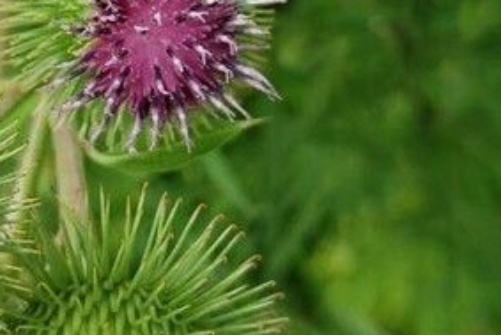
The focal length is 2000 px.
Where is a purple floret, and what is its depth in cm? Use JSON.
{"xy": [165, 48], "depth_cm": 19.9}
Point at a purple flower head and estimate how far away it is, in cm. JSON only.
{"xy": [138, 13], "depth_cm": 20.1}
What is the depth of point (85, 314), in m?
0.201
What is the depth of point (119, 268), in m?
0.207
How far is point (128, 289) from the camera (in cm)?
20.4
